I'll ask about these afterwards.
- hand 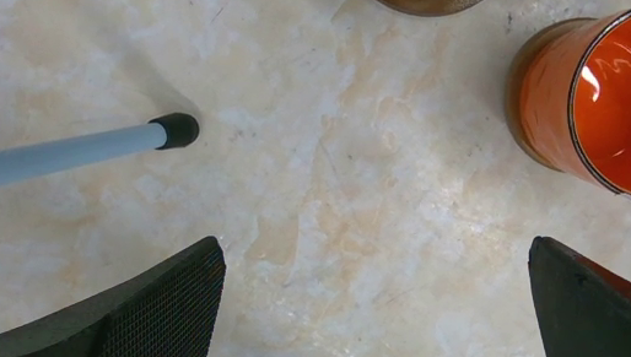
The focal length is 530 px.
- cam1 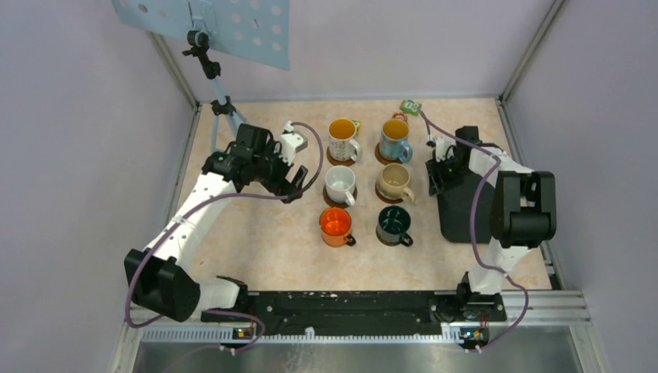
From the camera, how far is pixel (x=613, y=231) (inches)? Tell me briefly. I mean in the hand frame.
12 inches.
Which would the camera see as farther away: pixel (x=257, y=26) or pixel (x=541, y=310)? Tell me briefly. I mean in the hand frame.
Pixel (x=257, y=26) is deeper.
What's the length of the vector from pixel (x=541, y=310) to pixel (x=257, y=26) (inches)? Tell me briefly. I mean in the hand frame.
approx 9 inches
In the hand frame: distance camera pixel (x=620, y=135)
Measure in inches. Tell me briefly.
Roughly 11 inches.
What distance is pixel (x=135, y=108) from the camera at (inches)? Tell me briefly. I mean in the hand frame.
Its depth is about 12 inches.
